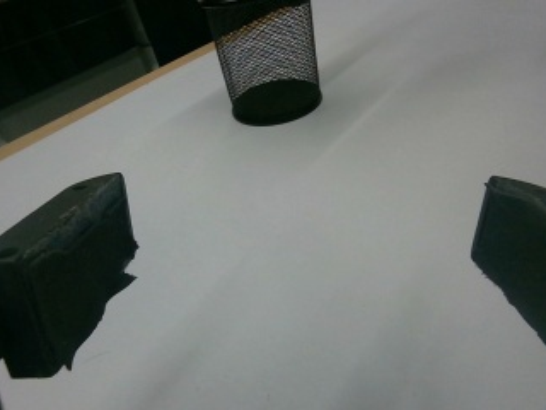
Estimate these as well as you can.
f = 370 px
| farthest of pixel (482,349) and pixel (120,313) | pixel (120,313) |
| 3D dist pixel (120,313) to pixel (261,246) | 8.0 cm |
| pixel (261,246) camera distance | 20.7 cm |
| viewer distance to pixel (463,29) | 41.2 cm |
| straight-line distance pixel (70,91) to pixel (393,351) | 180.3 cm |
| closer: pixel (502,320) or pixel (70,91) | pixel (502,320) |
